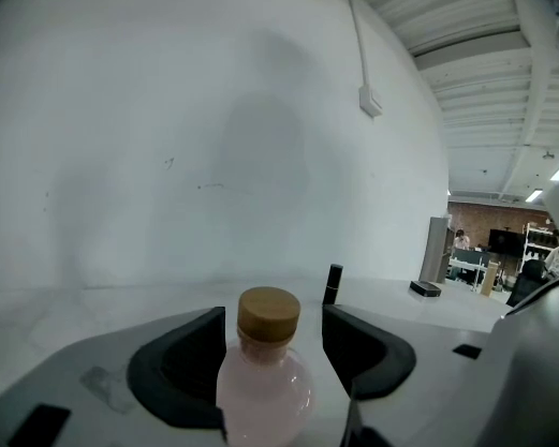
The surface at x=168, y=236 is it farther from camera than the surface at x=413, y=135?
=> no
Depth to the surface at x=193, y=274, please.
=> around 26.3 cm
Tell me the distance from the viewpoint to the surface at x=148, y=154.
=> around 21.0 cm
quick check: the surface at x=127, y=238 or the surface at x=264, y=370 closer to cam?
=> the surface at x=264, y=370
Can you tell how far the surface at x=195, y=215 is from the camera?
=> around 25.9 cm
